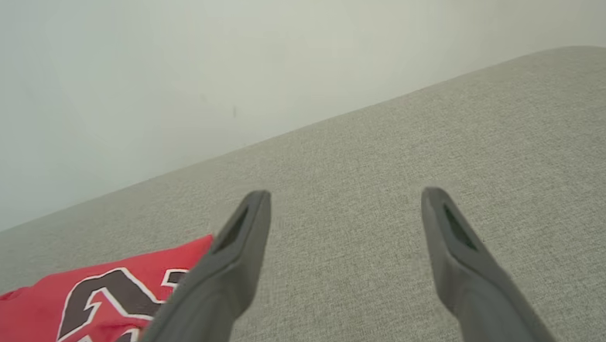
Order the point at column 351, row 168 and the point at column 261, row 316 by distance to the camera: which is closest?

The point at column 261, row 316

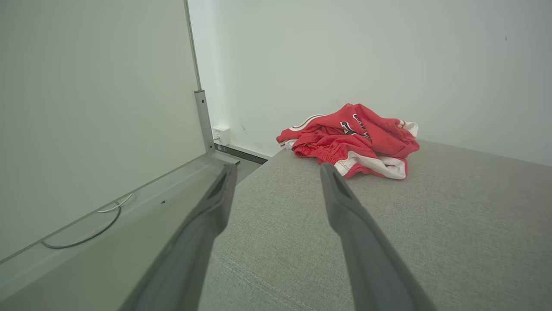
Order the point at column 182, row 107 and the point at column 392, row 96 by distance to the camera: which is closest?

The point at column 392, row 96

